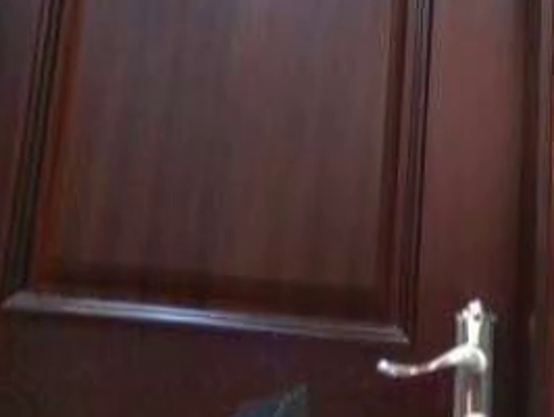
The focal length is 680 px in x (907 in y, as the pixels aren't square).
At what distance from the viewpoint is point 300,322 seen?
2.423 ft

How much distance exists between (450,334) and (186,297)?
0.931ft

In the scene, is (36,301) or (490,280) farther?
(36,301)

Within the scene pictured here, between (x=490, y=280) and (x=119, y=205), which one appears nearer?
(x=490, y=280)

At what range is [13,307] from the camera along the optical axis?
0.796 meters

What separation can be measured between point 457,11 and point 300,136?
0.208 meters

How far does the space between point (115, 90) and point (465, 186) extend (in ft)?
1.304

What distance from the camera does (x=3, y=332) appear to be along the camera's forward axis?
2.606 ft

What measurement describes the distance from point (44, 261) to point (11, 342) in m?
0.069

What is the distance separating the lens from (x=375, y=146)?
750 mm

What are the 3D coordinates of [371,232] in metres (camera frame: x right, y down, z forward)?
(0.105, 0.020, 0.738)

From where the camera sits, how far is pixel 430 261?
0.721 m

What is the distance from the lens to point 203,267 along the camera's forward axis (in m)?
0.766

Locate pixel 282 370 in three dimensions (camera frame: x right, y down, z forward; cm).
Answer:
(1.0, 12.8, 73.4)

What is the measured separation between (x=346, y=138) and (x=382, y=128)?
0.040 m

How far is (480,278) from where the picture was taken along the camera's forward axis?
0.708 meters

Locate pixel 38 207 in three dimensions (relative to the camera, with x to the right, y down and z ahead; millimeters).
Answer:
(-246, -1, 808)

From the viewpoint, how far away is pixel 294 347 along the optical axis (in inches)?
28.99

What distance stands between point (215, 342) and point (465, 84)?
1.128 feet

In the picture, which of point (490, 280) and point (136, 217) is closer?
point (490, 280)

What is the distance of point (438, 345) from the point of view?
0.709 metres
